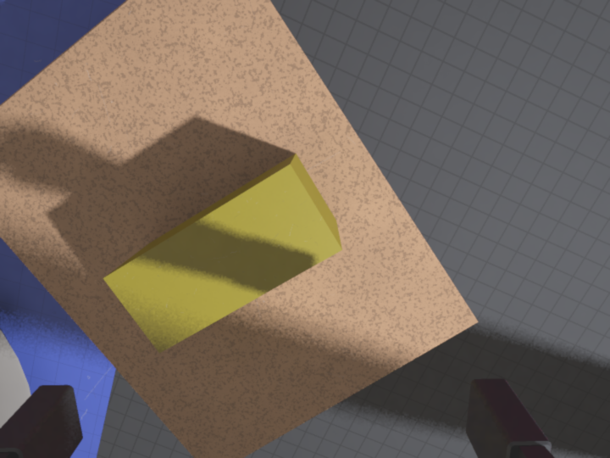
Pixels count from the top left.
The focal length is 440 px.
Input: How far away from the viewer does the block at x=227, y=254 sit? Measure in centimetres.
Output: Approximately 15.7 centimetres.
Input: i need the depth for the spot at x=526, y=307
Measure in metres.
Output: 0.312 metres or so.
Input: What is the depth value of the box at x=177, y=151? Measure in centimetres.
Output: Looks like 19.4 centimetres.
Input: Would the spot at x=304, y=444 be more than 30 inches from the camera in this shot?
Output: no
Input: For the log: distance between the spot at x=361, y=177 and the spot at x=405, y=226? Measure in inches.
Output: approx 1.2 inches
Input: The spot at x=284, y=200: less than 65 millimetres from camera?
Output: no
